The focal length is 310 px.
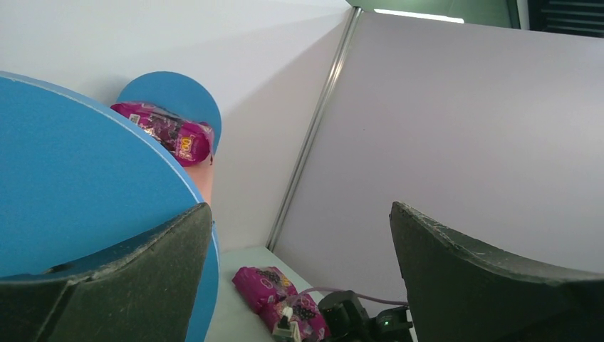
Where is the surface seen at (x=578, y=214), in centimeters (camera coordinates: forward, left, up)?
(67.9, -61.5, -9.5)

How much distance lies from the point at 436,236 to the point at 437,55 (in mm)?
944

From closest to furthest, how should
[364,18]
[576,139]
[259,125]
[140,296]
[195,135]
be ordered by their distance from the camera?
1. [140,296]
2. [195,135]
3. [576,139]
4. [259,125]
5. [364,18]

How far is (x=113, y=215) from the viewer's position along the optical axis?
0.463ft

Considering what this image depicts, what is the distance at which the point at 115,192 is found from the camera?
0.454ft

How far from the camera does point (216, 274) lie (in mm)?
165

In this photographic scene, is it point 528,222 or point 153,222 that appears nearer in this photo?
point 153,222

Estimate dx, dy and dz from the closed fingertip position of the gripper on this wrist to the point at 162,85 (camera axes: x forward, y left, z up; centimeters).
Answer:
(42.5, 26.5, 18.1)

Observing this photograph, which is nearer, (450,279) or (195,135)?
(450,279)

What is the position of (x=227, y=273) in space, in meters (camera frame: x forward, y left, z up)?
(0.953, 0.237, -0.317)

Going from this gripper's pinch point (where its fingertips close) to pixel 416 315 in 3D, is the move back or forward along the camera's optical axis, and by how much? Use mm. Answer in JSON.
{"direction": "back", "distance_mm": 34}

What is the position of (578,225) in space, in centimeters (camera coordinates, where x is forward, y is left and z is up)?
(67.9, -61.5, -11.9)

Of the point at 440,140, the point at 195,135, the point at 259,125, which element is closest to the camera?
the point at 195,135

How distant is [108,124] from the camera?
0.130m

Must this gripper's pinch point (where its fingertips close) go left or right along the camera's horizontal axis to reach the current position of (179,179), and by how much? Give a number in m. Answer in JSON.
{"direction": "left", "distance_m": 0.057}

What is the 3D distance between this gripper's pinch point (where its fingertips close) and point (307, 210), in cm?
101.1

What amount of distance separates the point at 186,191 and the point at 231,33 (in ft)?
2.384

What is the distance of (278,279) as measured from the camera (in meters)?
0.911

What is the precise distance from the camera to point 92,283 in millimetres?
65

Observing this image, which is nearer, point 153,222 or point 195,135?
point 153,222

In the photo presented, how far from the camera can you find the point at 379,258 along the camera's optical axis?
0.961 meters

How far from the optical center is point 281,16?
854 mm

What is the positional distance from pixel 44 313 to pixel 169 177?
94 millimetres

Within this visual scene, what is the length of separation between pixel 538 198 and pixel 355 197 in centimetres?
49.3

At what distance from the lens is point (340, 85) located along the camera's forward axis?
3.606 ft

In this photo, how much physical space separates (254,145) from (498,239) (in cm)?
72.6

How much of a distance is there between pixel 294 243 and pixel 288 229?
0.204 ft
